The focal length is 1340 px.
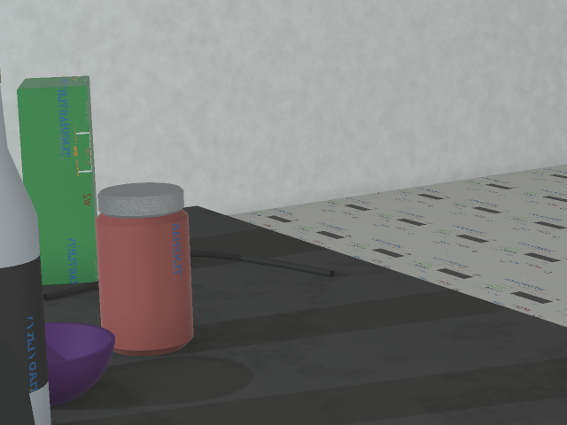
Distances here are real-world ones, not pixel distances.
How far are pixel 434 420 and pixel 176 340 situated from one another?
0.222 m

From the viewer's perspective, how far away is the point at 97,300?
1.103m

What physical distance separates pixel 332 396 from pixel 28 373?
20.6cm

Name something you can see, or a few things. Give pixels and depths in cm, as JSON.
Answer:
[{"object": "jar", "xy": [144, 267], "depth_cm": 93.0}, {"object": "box", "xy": [60, 174], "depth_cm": 114.0}]

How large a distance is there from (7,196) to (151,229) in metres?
0.204

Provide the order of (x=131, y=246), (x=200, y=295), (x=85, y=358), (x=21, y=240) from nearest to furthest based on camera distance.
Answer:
(x=21, y=240)
(x=85, y=358)
(x=131, y=246)
(x=200, y=295)

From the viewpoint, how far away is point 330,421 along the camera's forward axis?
0.810 meters

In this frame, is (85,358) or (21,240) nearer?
(21,240)

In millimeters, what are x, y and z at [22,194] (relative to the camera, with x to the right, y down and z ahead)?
(-146, -10, 743)

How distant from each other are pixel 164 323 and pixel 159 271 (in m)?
0.038

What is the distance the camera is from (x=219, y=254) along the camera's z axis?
1235 mm

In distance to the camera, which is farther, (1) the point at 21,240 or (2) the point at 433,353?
(2) the point at 433,353

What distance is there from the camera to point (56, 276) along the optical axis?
1.156m

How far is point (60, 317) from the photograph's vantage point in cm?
105.5

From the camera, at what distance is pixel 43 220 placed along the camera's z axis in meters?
1.146

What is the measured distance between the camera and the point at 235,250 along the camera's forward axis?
127.2cm

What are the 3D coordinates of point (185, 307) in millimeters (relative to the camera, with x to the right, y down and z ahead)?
(-70, 68, 955)

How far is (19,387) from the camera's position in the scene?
46.4 centimetres
